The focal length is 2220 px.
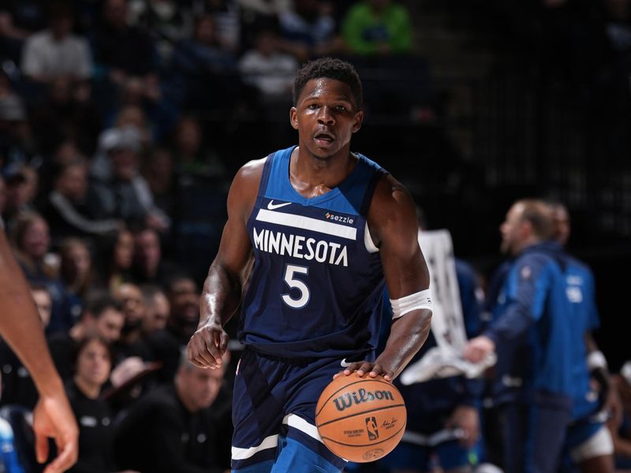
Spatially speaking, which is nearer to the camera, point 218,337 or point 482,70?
point 218,337

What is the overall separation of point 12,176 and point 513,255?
14.3 ft

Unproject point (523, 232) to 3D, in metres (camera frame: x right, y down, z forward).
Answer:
(1.40, -0.02, 14.94)

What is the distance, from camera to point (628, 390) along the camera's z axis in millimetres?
17219

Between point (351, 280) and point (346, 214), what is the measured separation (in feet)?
0.80

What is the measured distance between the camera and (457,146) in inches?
948

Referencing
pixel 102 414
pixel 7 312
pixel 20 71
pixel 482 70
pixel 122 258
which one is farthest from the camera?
pixel 482 70

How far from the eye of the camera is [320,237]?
26.5 feet

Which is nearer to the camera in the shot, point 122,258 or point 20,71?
point 122,258

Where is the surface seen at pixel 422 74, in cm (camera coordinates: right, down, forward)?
(111, -168, 2308)

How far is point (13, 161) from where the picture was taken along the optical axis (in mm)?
18922

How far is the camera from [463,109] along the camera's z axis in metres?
25.5

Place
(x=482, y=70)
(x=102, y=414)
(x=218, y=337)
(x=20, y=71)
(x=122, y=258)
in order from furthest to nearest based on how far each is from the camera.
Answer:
1. (x=482, y=70)
2. (x=20, y=71)
3. (x=122, y=258)
4. (x=102, y=414)
5. (x=218, y=337)

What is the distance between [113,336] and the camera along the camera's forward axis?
601 inches

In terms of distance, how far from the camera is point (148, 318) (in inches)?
654

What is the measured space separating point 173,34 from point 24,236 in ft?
24.5

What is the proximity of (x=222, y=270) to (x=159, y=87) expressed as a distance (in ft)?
42.9

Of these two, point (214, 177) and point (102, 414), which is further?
point (214, 177)

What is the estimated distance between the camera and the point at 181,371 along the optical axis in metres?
14.2

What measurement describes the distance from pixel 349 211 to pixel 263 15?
1638 centimetres

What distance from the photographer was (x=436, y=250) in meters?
13.4

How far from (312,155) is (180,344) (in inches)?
301

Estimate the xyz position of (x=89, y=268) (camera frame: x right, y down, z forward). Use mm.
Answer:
(-1759, 249, 17312)
